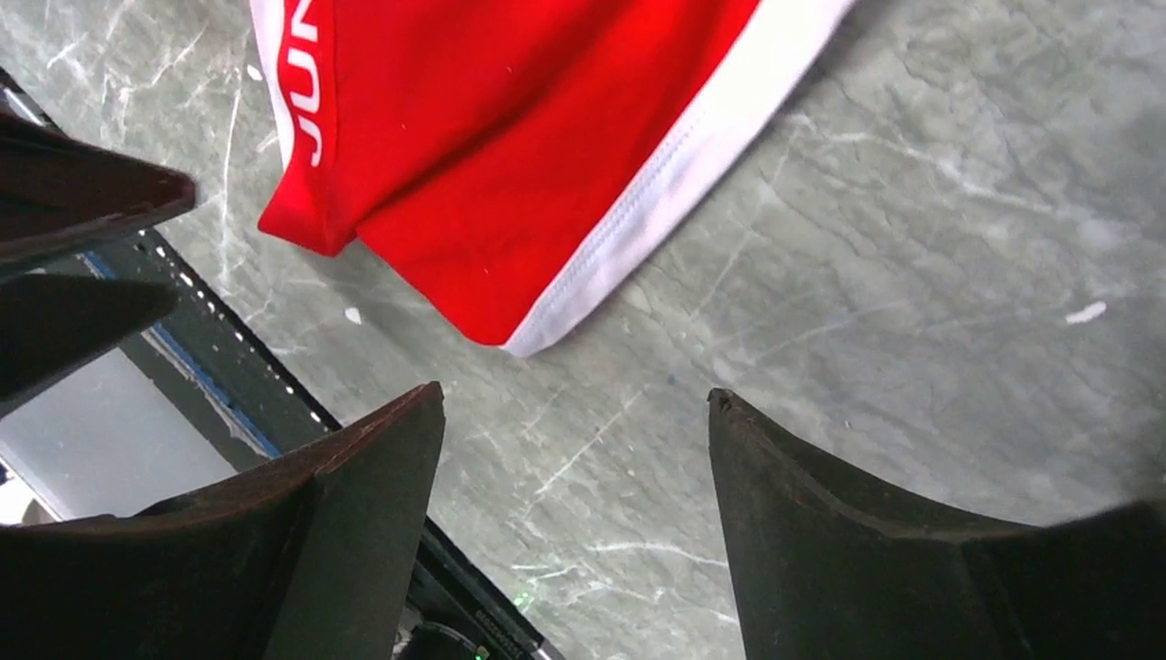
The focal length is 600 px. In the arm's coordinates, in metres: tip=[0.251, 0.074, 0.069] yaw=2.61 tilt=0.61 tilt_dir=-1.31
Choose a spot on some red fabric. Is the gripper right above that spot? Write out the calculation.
Red fabric: at (499, 113)
Spot straight below the gripper: (661, 309)
Offset right in the image ≈ -0.045 m
Offset up in the image ≈ 0.062 m
Image right, in the arm's axes = (cos(yaw), sin(yaw)) = (cos(2.61), sin(2.61)) = (-0.862, 0.507)
Image up, in the arm's axes = (-sin(yaw), cos(yaw)) = (-0.507, -0.862)
Move = offset right × image right + offset up × image up = -0.045 × (-0.862, 0.507) + 0.062 × (-0.507, -0.862) = (0.007, -0.076) m
Target = tip + move = (0.251, 0.074) + (0.007, -0.076) = (0.258, -0.002) m
Length of the move = √(0.007² + (-0.076)²) = 0.076 m
Lined up (within 0.02 m)? 0.076 ≥ 0.02, so no
